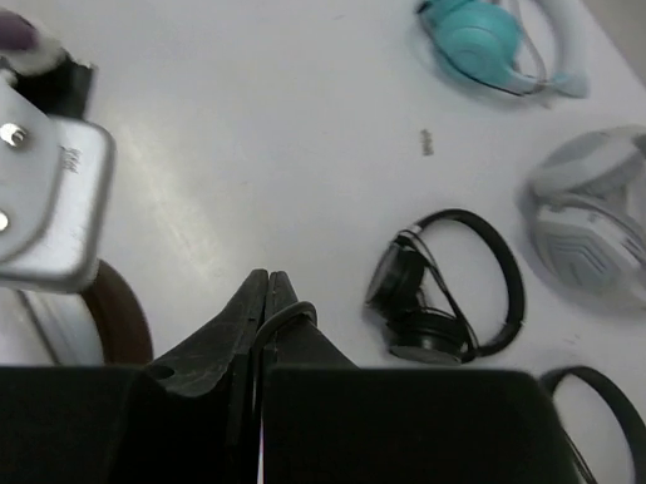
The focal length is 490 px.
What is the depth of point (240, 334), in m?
0.093
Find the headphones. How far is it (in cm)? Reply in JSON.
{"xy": [429, 334], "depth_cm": 42.1}
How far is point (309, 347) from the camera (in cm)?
8.6
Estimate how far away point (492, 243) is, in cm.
51.2
